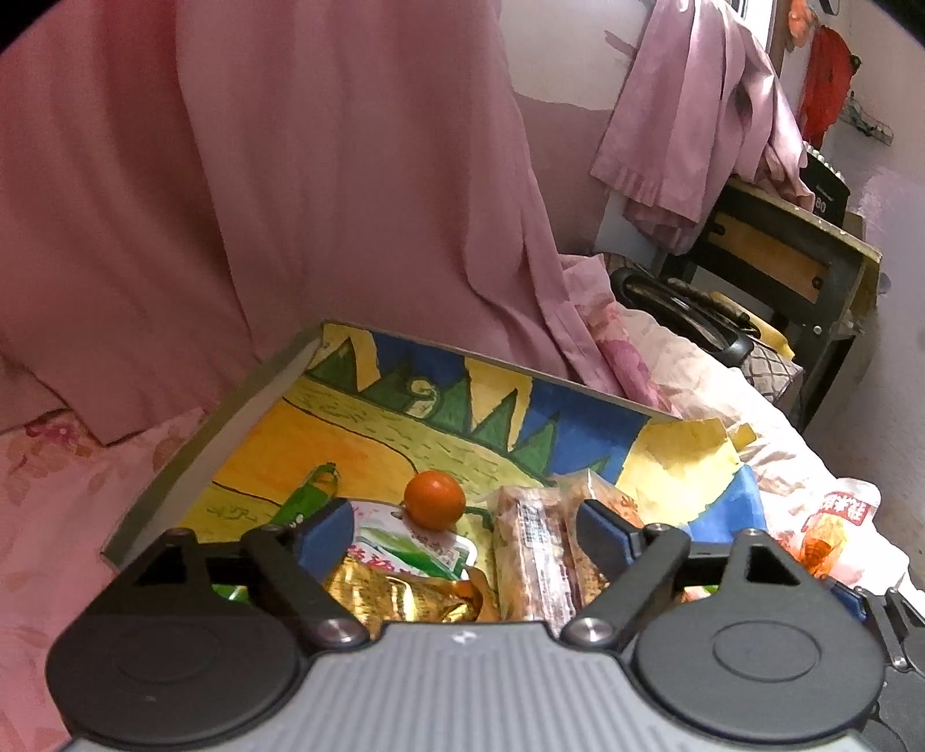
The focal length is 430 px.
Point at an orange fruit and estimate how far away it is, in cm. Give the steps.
Location: (435, 500)
Endpoints: (408, 483), (460, 517)
Apparent size = √((460 − 408)² + (517 − 483)²) = 62 px
True size ≈ 3.4 cm
Depth = focal length × true size ÷ apparent size = 430 × 3.4 ÷ 62 = 23.6 cm
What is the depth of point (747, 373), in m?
0.410
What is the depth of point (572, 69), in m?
0.434
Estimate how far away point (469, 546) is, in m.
0.235
